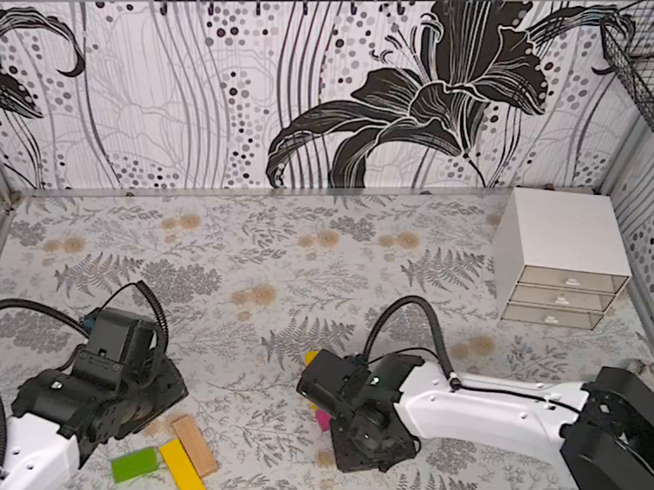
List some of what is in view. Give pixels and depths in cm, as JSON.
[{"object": "yellow block", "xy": [191, 488], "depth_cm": 86.7}, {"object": "green block", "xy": [126, 467], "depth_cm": 89.9}, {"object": "white drawer box", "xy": [567, 266], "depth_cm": 92.6}, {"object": "natural wood block", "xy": [187, 430], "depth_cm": 91.7}]
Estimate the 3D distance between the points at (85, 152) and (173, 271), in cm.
30.2
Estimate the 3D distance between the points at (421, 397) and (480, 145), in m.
0.731
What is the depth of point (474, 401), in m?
0.564
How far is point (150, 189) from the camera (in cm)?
127.8
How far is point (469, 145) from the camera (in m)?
1.202
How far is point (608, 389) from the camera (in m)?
0.497
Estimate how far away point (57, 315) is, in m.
0.722
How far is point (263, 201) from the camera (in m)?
1.228
